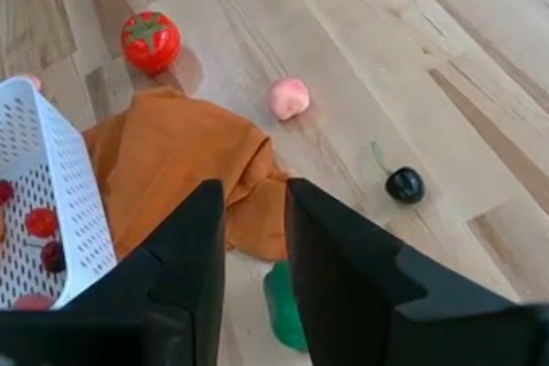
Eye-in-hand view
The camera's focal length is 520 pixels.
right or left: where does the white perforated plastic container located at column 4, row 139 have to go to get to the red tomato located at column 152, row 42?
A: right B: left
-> A
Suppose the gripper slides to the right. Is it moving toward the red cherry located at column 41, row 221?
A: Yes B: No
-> B
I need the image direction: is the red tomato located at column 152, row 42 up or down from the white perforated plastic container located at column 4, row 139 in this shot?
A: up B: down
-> A
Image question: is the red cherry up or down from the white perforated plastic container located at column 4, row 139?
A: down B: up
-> A
